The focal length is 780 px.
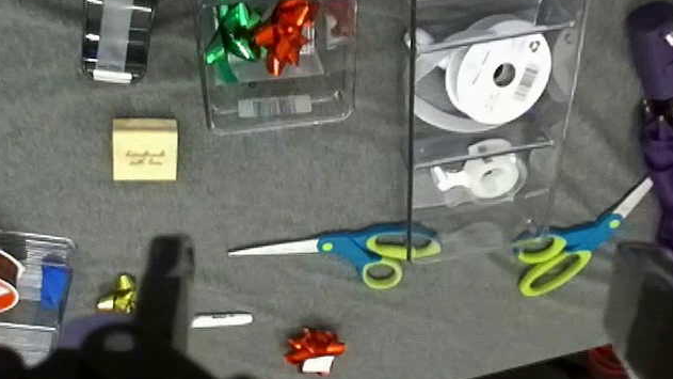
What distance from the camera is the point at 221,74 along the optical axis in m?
0.53

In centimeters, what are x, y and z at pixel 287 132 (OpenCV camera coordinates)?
(-4.3, -4.8, 66.6)

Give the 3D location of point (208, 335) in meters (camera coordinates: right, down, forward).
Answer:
(-0.136, 0.154, 0.818)

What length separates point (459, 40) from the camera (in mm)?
587

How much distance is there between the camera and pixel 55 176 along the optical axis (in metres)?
0.65

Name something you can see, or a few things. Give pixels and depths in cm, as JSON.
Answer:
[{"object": "loose red bow", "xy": [315, 349], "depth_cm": 84.1}, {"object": "wooden block", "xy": [144, 149], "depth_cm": 62.7}, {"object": "white ribbon spool", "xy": [502, 73], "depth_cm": 64.5}]

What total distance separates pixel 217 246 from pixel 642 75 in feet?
1.31

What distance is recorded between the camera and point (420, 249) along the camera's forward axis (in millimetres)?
774

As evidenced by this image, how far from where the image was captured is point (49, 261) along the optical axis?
0.69 m

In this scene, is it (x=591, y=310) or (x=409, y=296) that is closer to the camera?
(x=409, y=296)

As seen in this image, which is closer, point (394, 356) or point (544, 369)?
point (394, 356)

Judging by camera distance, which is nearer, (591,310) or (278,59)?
(278,59)

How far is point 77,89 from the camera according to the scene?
0.60m

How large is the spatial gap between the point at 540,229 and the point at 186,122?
367 millimetres

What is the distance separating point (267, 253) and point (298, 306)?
9.1 centimetres

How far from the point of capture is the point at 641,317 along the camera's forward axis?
0.16m

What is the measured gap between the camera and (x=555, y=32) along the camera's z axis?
0.63m

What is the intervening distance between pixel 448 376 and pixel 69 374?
87.8 centimetres
